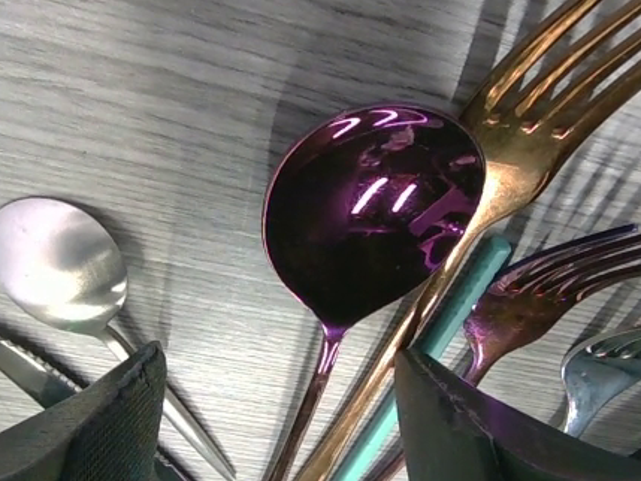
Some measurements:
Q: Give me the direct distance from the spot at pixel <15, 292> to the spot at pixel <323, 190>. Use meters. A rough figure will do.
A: That's roughly 0.08 meters.
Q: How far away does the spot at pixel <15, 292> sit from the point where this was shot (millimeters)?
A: Maybe 131 millimeters.
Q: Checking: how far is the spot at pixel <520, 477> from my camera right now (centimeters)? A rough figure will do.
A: The spot at pixel <520, 477> sits about 7 centimeters away.
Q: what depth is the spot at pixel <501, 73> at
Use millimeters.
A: I'd say 99 millimeters.
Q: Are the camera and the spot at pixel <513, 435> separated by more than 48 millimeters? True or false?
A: True
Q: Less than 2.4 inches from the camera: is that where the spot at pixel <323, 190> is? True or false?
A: False
